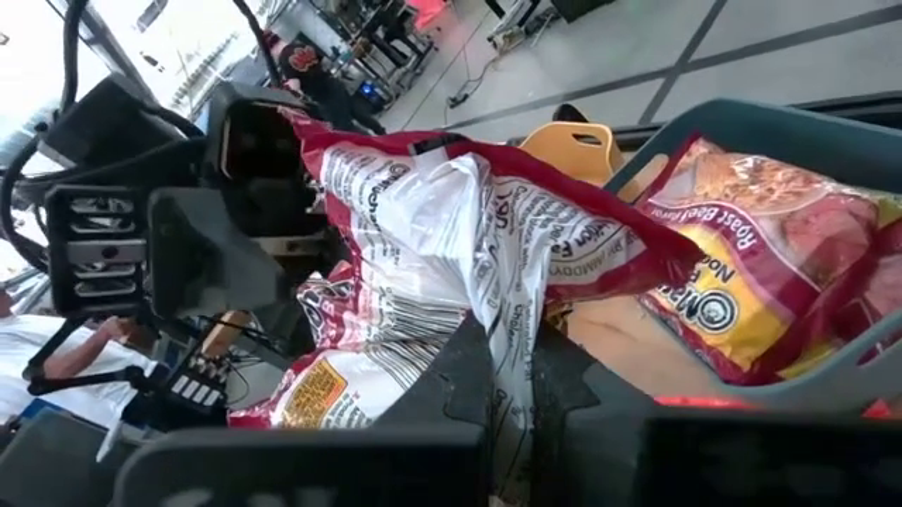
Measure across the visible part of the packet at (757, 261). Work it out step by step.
Actual span: about 13.9 cm
Opposite edges: (650, 188), (831, 312)
Apparent span = sqrt((831 - 650)^2 + (312 - 188)^2) = 219 px
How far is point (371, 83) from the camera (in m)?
4.79
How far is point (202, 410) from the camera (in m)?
1.82
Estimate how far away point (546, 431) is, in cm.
7.0
